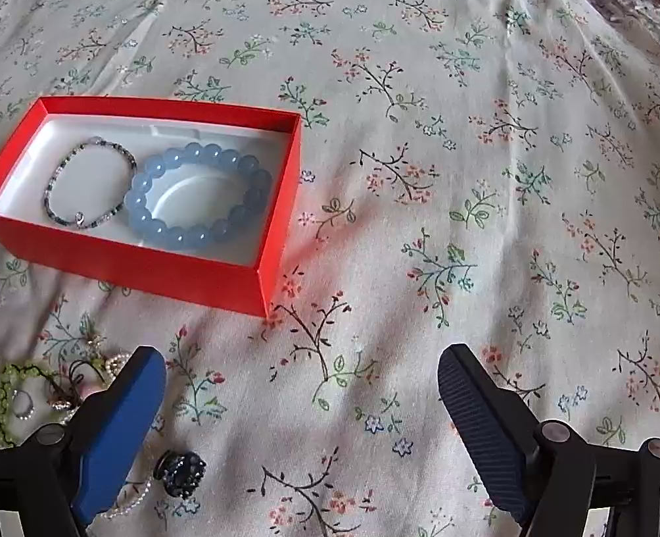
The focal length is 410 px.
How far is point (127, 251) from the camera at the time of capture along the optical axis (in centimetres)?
16.4

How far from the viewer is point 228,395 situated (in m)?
0.190

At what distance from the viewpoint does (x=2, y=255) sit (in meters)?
0.207

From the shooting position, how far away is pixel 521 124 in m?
0.281

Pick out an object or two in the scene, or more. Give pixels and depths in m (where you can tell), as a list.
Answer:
- yellow-green bracelet (16, 403)
- thin green beaded bracelet (91, 189)
- chunky pale blue bead bracelet (197, 198)
- pearl strand (127, 501)
- red box (142, 264): 0.174 m

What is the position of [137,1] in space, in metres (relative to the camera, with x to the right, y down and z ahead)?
(-0.200, -0.280, 0.324)

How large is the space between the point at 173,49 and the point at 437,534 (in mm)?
392

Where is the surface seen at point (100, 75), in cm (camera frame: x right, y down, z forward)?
(-19.4, -16.3, 27.6)

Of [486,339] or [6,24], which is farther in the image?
[6,24]

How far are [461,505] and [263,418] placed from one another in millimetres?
109

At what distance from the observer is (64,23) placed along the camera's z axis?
30.6 centimetres

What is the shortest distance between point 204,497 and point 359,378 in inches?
3.82

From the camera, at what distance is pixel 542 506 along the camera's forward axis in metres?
0.055

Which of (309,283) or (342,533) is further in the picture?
(309,283)

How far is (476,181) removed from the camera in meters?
0.254

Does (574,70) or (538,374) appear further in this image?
(574,70)

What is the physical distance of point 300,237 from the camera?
0.231 metres

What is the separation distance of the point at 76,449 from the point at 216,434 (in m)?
0.124
